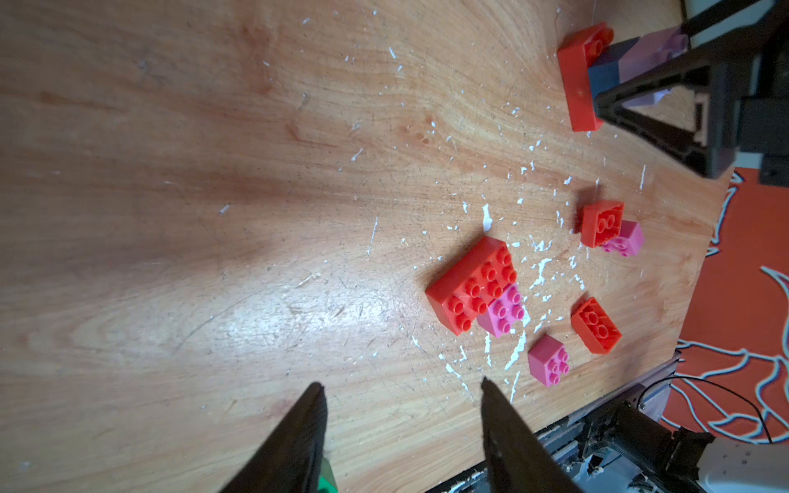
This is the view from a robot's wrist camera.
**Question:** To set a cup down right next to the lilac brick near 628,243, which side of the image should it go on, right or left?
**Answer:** right

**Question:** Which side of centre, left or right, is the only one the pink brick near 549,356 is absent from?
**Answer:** left

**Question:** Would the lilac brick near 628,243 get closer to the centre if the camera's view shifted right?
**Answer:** yes

